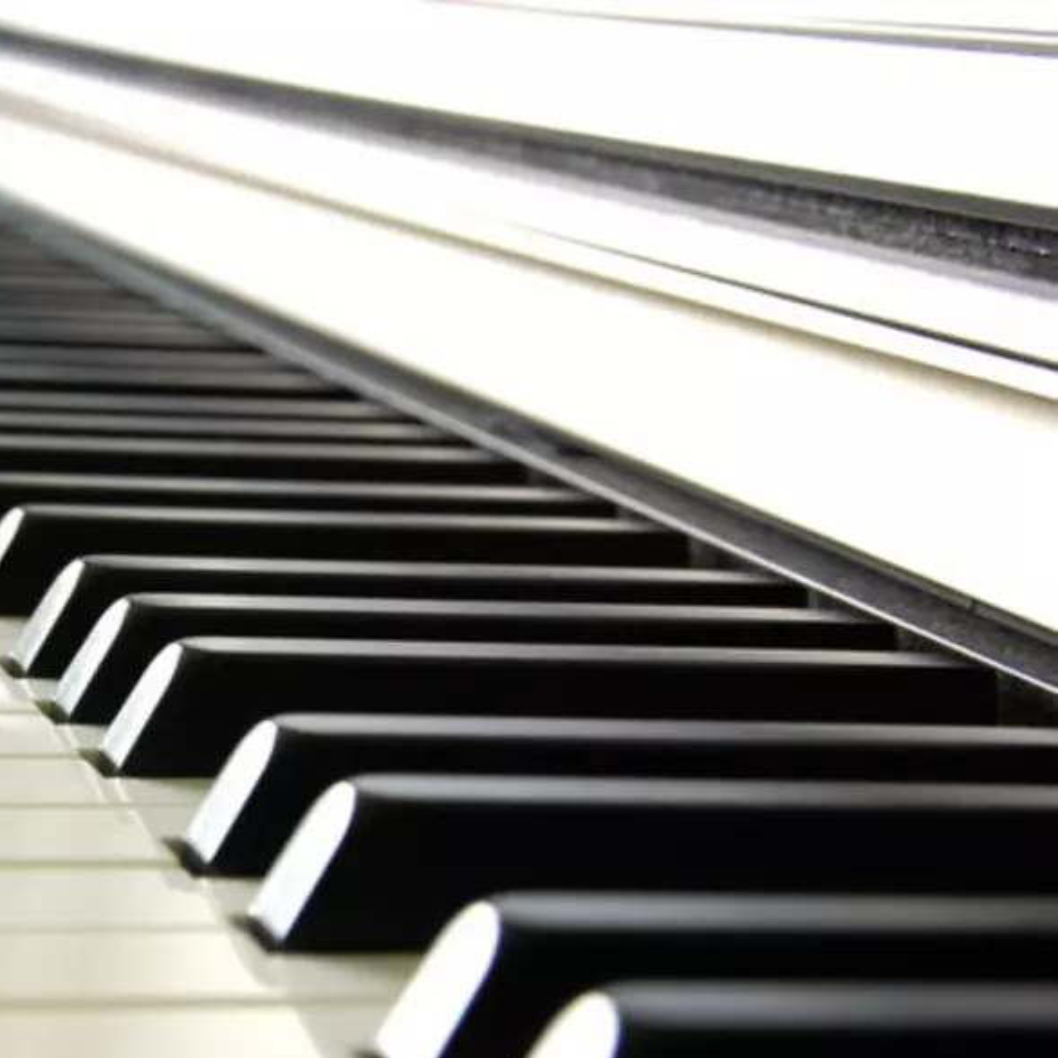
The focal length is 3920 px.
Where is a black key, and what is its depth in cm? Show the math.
Location: (511, 681)
Edge pixels: (121, 710), (988, 674)
Apparent size = √((988 − 121)² + (710 − 674)²) = 868 px
Actual size ≈ 8.8 cm
Depth = focal length × actual size / apparent size = 3920 × 8.8 / 868 = 39.7 cm
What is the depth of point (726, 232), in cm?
45.7
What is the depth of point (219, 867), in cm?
35.8
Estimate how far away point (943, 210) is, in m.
0.404
